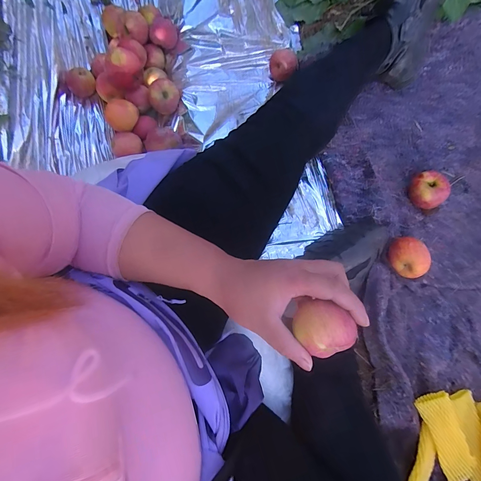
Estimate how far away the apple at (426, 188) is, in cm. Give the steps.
Edges: (407, 190), (450, 190)
True span ≈ 9.1 cm
Span in pixels = 450 - 407 = 43 px
Focal length ≈ 300 px
Distance = focal length · true span / span in pixels = 300 · 9.1 / 43 = 63.5 cm
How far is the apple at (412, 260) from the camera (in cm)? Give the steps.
Edges: (387, 257), (431, 257)
True span ≈ 8.9 cm
Span in pixels = 431 - 387 = 44 px
Distance = focal length · true span / span in pixels = 300 · 8.9 / 44 = 60.7 cm
